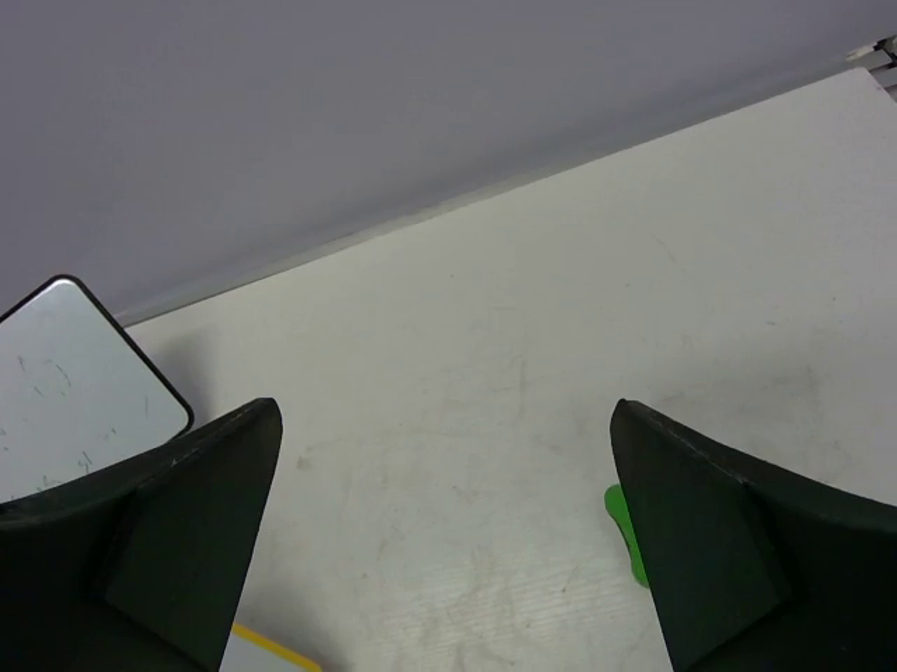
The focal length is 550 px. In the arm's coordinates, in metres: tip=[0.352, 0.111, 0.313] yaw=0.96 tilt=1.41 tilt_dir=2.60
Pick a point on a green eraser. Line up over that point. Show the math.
Green eraser: pixel (614, 511)
Spot straight below the gripper: (607, 560)
Offset right in the picture ≈ 0.011 m
Offset up in the picture ≈ 0.031 m
Picture right, in the arm's axes = (cos(yaw), sin(yaw)) = (cos(0.96), sin(0.96)) = (0.574, 0.819)
Picture up, in the arm's axes = (-sin(yaw), cos(yaw)) = (-0.819, 0.574)
Move = offset right * picture right + offset up * picture up = 0.011 * (0.574, 0.819) + 0.031 * (-0.819, 0.574) = (-0.019, 0.027) m
Goal = tip + move = (0.352, 0.111) + (-0.019, 0.027) = (0.333, 0.138) m
Distance to move = sqrt((-0.019)^2 + 0.027^2) = 0.033 m
Lined up already (within 0.02 m)? 0.033 >= 0.02, so no
